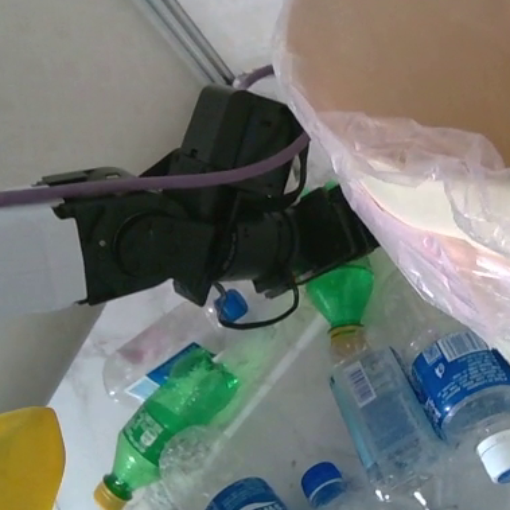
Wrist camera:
> Test item: indicate whether the green bottle seen at [199, 388] is located left or right of the gripper. Use a full sentence.
From the hand's current position, the green bottle seen at [199, 388] is to the left.
> How far does the hand need to go straight ahead to be even with the green bottle seen at [199, 388]? Use a full sentence.
Looking down the gripper's axis, the fingertips are behind the green bottle seen at [199, 388] by 30.7 centimetres.
